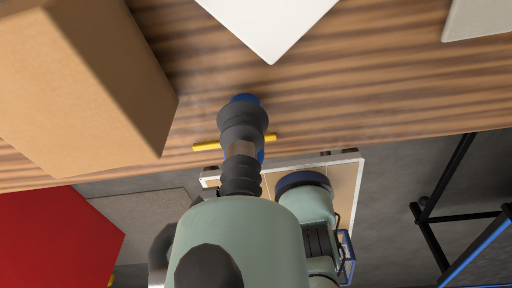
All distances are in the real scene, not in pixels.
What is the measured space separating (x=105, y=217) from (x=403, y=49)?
120.85 inches

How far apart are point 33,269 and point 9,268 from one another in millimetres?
180

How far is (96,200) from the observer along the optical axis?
2519mm

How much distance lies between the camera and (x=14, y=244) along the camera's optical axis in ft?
6.01

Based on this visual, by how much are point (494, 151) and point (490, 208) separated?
104.9 cm

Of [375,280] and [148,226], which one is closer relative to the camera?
[148,226]

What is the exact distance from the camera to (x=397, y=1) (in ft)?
1.46

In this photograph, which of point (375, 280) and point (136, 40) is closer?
point (136, 40)

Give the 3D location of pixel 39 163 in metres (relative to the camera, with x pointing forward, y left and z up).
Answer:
(0.454, 0.378, -0.034)

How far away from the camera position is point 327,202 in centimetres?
68.7

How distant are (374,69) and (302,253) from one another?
0.55 meters

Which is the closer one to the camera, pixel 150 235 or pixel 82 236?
pixel 82 236

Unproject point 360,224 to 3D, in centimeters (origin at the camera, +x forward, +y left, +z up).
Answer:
(298.0, -119.9, -92.3)

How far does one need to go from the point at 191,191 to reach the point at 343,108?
2103 mm

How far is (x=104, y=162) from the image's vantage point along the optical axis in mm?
455

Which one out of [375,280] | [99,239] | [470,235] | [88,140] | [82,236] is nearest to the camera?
[88,140]

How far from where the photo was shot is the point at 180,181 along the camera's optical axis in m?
2.35

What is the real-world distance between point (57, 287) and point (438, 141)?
128.45 inches

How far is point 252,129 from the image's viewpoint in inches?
4.29

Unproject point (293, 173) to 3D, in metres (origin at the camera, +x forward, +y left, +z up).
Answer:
(0.732, -0.106, -0.083)

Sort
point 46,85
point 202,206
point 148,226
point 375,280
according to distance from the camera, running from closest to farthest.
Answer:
point 202,206 → point 46,85 → point 148,226 → point 375,280

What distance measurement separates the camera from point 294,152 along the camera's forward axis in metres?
0.71

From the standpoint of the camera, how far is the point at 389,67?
53.2 centimetres
